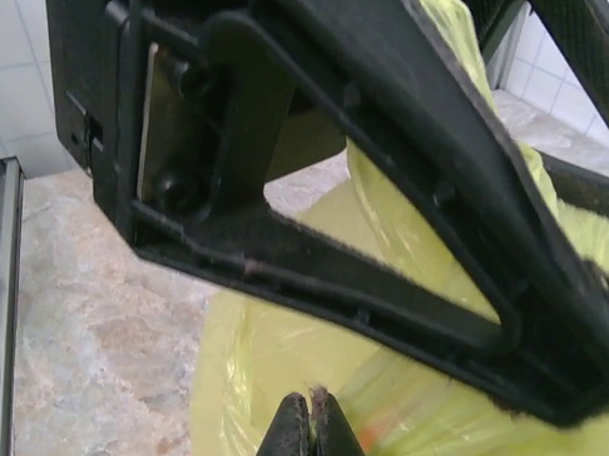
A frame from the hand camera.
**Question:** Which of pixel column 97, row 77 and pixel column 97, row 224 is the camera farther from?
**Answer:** pixel column 97, row 224

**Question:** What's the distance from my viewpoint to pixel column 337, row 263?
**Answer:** approx. 86 millimeters

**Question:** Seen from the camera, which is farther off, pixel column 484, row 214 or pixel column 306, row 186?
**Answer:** pixel column 306, row 186

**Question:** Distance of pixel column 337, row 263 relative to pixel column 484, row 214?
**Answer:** approx. 30 millimeters

